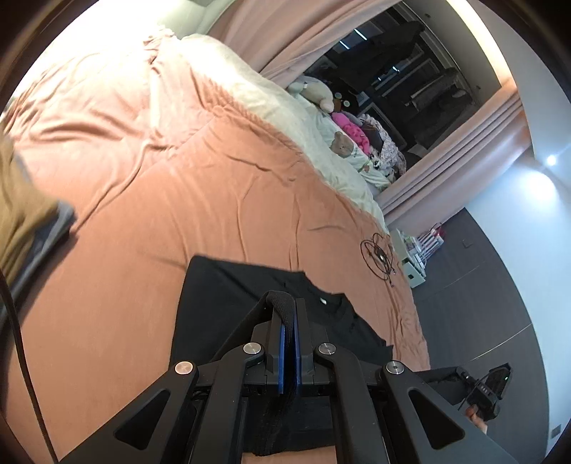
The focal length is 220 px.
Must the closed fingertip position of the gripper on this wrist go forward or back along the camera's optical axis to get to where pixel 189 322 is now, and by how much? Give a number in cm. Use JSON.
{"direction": "forward", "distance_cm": 14.4}

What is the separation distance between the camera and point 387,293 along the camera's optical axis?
82.3cm

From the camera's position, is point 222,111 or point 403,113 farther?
point 403,113

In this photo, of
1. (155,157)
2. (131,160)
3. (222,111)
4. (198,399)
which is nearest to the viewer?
(198,399)

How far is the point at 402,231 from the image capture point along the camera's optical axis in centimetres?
177.4

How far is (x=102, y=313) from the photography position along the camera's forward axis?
195mm

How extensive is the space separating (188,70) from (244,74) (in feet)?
1.267

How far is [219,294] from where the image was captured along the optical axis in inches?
12.93

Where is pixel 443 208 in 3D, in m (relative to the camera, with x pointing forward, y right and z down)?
(1.575, 1.395, -0.352)

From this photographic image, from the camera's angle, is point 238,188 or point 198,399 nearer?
point 198,399

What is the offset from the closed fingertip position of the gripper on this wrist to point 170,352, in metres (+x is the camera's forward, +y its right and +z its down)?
(0.103, -0.151, 0.101)

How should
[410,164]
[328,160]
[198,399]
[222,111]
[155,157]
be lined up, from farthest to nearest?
1. [410,164]
2. [328,160]
3. [222,111]
4. [155,157]
5. [198,399]

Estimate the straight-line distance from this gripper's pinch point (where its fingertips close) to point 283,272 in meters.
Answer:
0.340

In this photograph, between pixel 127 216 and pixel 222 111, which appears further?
pixel 222 111

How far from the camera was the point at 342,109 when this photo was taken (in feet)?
5.600

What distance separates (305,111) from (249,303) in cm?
116.3

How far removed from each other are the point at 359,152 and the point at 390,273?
3.341 ft

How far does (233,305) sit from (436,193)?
185.8 cm

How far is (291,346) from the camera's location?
9.4cm

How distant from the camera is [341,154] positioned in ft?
4.887

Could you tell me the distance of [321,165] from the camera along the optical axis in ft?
3.167

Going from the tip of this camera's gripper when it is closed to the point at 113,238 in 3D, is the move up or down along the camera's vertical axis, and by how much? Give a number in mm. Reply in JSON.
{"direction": "up", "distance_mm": 48}

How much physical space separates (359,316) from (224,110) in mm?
826

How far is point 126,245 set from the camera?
267 mm

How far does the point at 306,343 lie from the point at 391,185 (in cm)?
182.4

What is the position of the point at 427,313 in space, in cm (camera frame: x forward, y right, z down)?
(154.8, 119.7, 55.7)

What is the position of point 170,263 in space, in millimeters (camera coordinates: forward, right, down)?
(309, -180, 24)
